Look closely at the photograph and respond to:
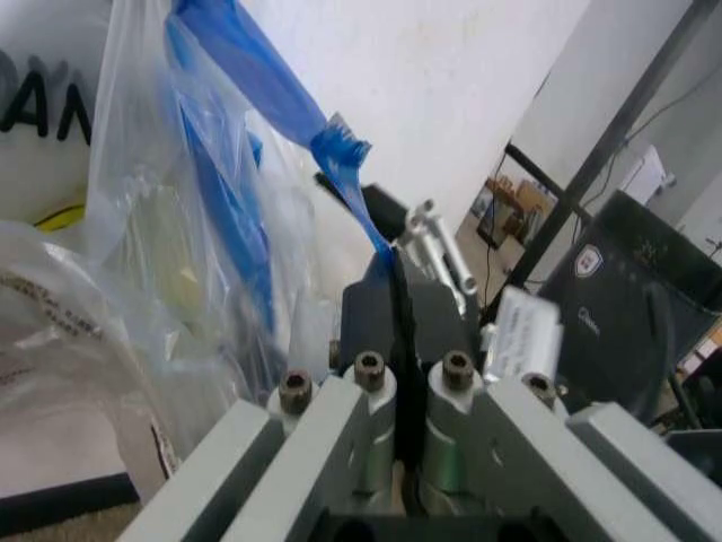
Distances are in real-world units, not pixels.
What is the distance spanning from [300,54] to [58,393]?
32.4 cm

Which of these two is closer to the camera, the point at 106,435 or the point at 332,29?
the point at 332,29

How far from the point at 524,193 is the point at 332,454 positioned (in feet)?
10.495

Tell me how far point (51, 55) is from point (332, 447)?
24.7 centimetres

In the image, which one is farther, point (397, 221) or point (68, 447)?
point (68, 447)

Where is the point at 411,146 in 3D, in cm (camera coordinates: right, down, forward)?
(6.7, -12.2, 46.8)

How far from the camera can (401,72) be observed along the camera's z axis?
402 millimetres

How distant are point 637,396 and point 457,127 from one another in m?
0.408

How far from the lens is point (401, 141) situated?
0.454m

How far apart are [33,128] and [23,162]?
0.018 m

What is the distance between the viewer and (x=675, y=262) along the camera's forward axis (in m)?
0.528

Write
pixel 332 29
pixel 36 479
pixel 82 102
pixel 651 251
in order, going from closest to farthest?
pixel 82 102, pixel 332 29, pixel 36 479, pixel 651 251

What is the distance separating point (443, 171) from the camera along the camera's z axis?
0.528 m

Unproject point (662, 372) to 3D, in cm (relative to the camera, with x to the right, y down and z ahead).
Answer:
(44.8, 10.8, 53.7)

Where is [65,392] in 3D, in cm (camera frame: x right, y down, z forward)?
(-27.7, 8.4, 34.4)

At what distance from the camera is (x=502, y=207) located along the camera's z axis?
294.0 cm

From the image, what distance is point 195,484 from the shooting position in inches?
2.47

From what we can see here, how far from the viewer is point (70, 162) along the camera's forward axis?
23.8 cm

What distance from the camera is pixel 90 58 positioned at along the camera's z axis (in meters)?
0.222

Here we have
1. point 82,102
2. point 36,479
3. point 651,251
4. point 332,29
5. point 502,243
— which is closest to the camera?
point 82,102

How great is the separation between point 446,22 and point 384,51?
82 mm

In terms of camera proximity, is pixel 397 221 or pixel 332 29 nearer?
pixel 397 221

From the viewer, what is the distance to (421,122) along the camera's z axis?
456 millimetres
